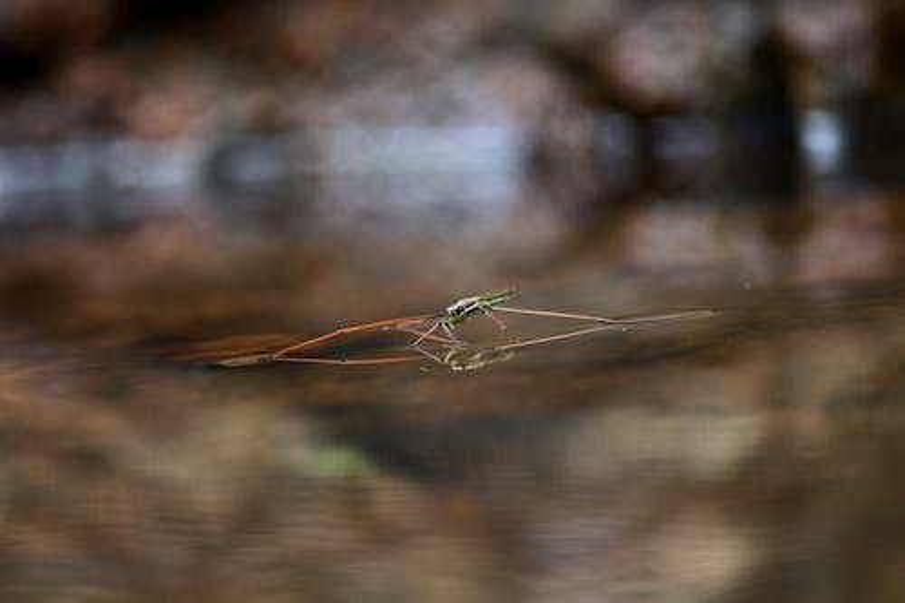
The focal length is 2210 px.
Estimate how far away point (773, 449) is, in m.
0.09
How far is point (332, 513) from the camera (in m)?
0.09
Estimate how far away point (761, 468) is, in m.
0.09
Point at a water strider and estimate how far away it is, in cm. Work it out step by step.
Pixel: (447, 326)
Edge pixels: (216, 363), (712, 312)
Span in the image = sqrt((712 - 216)^2 + (363 - 312)^2) = 499 px
Actual span ≈ 2.6 cm
Distance from the camera = focal length * actual span / span in the image = 2210 * 2.6 / 499 = 11.5 cm
